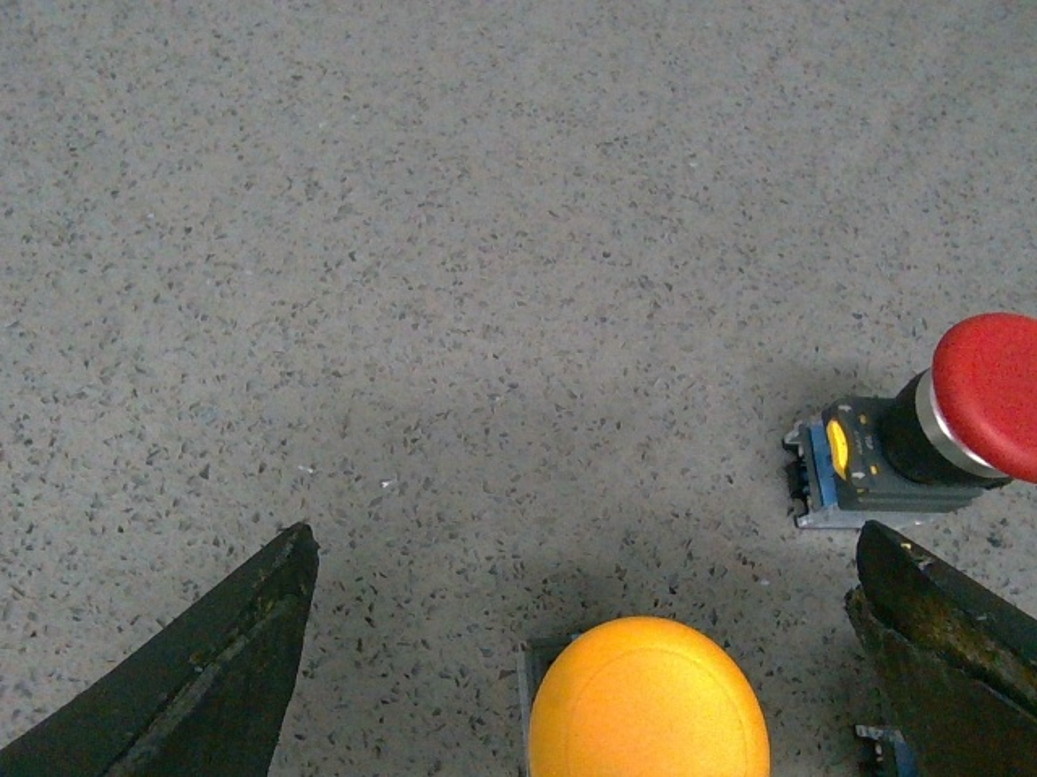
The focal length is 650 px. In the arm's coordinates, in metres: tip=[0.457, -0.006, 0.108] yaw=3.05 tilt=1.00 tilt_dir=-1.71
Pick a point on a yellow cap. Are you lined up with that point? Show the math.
Yellow cap: pixel (648, 704)
Going straight down, the gripper lands at: (518, 616)
Offset right in the image ≈ 0.011 m
Offset up in the image ≈ -0.024 m
Image right, in the arm's axes = (cos(yaw), sin(yaw)) = (cos(3.05), sin(3.05)) = (-0.996, 0.091)
Image up, in the arm's axes = (-sin(yaw), cos(yaw)) = (-0.091, -0.996)
Move = offset right · image right + offset up · image up = 0.011 · (-0.996, 0.091) + (-0.024) · (-0.091, -0.996) = (-0.009, 0.025) m
New position = tip + move = (0.457, -0.006) + (-0.009, 0.025) = (0.448, 0.019) m
Length of the move = √((-0.009)² + 0.025²) = 0.027 m
Lined up (within 0.02 m)? 0.027 ≥ 0.02, so no
